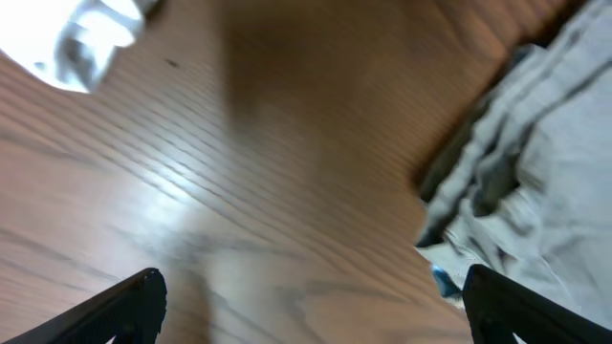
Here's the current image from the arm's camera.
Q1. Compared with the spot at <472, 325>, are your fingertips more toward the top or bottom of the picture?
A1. top

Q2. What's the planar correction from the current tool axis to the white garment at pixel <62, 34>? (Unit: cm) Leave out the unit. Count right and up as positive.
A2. -10.3, 6.7

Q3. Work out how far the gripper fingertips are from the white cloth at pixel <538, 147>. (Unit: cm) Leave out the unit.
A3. 22.4

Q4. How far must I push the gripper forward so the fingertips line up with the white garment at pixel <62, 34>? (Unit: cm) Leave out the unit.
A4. 7.1

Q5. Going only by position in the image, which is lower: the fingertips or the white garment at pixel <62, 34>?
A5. the fingertips

